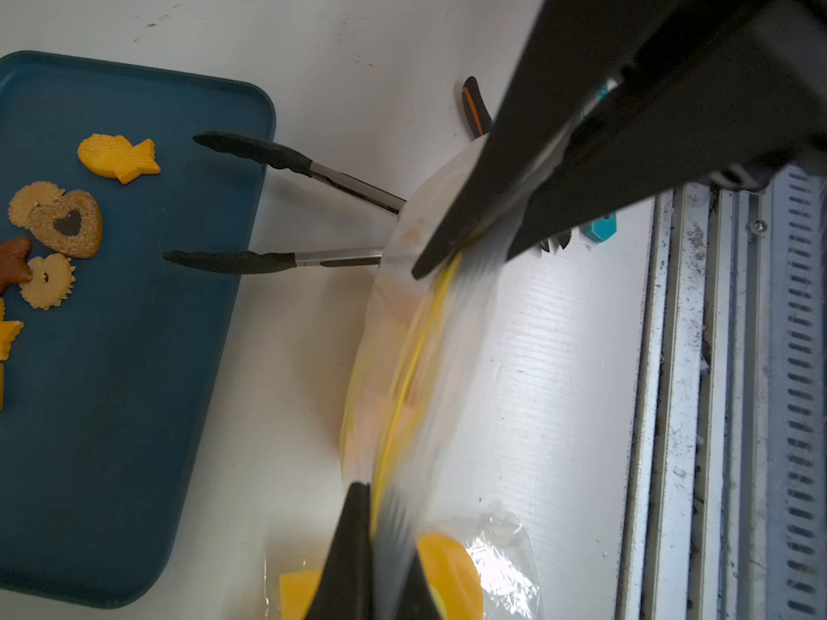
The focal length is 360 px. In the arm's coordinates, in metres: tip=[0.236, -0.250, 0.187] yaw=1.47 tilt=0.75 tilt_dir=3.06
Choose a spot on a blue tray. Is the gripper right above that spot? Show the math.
Blue tray: pixel (34, 498)
Going straight down, the gripper lands at: (379, 440)
Error right in the image: about -0.241 m
Error up in the image: about -0.034 m
Image right, in the arm's axes = (cos(yaw), sin(yaw)) = (cos(1.47), sin(1.47)) = (0.101, 0.995)
Image up, in the arm's axes = (-sin(yaw), cos(yaw)) = (-0.995, 0.101)
Move = error right * image right + error up * image up = -0.241 * (0.101, 0.995) + (-0.034) * (-0.995, 0.101) = (0.009, -0.243) m
Goal = tip + move = (0.236, -0.250) + (0.009, -0.243) = (0.245, -0.493) m
Distance to move = sqrt(0.009^2 + (-0.243)^2) = 0.243 m
Lined up (within 0.02 m)? 0.243 >= 0.02, so no
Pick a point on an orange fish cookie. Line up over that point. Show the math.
Orange fish cookie: pixel (109, 154)
Going straight down, the gripper lands at: (379, 440)
Error right in the image: about -0.216 m
Error up in the image: about 0.205 m
Image right, in the arm's axes = (cos(yaw), sin(yaw)) = (cos(1.47), sin(1.47)) = (0.101, 0.995)
Image up, in the arm's axes = (-sin(yaw), cos(yaw)) = (-0.995, 0.101)
Move = error right * image right + error up * image up = -0.216 * (0.101, 0.995) + 0.205 * (-0.995, 0.101) = (-0.226, -0.194) m
Goal = tip + move = (0.236, -0.250) + (-0.226, -0.194) = (0.010, -0.444) m
Distance to move = sqrt((-0.226)^2 + (-0.194)^2) = 0.298 m
Lined up before the move (within 0.02 m)? 0.298 >= 0.02, so no
